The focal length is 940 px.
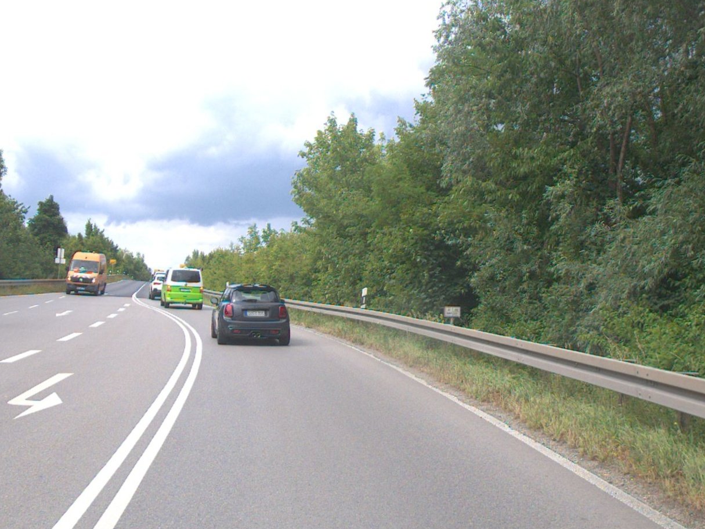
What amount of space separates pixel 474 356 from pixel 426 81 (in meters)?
13.1

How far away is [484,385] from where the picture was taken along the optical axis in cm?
1248

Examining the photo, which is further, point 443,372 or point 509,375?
point 443,372

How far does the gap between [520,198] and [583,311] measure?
5.18 m

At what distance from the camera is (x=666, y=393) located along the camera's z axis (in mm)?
8305

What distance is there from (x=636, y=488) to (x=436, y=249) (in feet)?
64.9

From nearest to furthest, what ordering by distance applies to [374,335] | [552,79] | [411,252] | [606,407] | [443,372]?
[606,407]
[443,372]
[552,79]
[374,335]
[411,252]

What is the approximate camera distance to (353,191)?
3370 centimetres

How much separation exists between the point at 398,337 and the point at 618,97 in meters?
6.90

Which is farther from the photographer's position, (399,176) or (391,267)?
(391,267)

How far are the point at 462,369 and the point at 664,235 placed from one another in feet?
12.0

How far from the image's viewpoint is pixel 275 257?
48849mm

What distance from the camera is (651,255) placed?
1522 cm

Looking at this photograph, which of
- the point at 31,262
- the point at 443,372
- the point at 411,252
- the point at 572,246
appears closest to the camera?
the point at 443,372

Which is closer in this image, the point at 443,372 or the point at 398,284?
the point at 443,372

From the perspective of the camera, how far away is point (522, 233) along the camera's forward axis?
2060 cm

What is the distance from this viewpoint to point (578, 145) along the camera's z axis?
22473mm

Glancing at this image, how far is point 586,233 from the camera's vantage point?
19577mm

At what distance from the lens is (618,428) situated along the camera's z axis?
28.5 feet

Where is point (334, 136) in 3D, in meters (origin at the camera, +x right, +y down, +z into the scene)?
(-0.72, -4.76, 36.82)

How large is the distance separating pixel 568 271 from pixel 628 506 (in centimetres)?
1139

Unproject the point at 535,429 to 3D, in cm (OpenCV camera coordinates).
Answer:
(187, 161, 968)

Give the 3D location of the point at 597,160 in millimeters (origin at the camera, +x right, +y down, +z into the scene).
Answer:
(5610, -2268, 21863)
